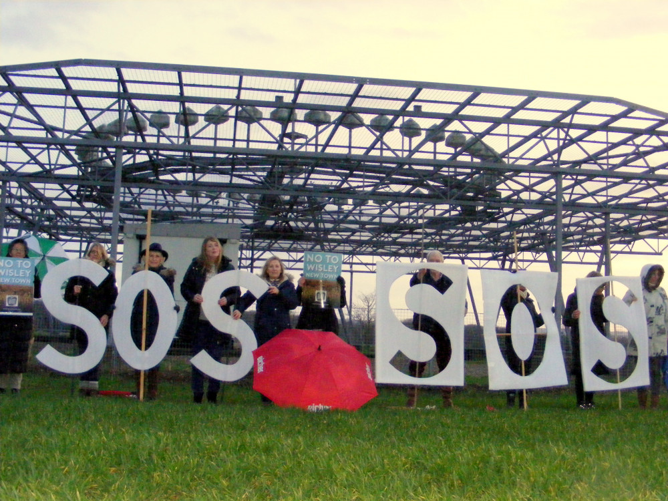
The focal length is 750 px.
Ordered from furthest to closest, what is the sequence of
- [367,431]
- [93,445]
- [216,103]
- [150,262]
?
[216,103] > [150,262] > [367,431] > [93,445]

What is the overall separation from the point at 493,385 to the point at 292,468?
16.0 feet

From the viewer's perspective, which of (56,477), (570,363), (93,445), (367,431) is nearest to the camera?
(56,477)

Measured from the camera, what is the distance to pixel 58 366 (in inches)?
336

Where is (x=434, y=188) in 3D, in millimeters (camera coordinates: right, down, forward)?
(2874, -1767, 21484)

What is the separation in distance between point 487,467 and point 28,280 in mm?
6311

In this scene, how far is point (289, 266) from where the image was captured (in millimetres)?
39062

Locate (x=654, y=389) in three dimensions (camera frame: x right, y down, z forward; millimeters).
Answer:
(4129, 1795, 9688)

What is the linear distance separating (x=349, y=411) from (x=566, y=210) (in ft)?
58.3

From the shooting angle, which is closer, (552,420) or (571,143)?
(552,420)

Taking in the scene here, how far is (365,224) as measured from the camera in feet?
95.6

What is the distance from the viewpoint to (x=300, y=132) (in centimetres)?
1764

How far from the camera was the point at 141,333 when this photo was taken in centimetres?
870

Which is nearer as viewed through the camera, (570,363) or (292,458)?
(292,458)

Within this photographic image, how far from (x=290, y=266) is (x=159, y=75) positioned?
2489cm

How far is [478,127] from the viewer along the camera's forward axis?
1769 centimetres

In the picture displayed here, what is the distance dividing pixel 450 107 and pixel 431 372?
7.70 meters

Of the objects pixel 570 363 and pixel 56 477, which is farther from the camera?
pixel 570 363

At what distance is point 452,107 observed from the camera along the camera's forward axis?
16.3 meters

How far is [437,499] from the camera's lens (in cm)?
364

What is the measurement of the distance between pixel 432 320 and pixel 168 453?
4979mm

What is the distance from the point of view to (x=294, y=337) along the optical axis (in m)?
8.11

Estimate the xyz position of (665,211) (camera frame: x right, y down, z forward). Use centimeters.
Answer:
(1110, -131, 2516)
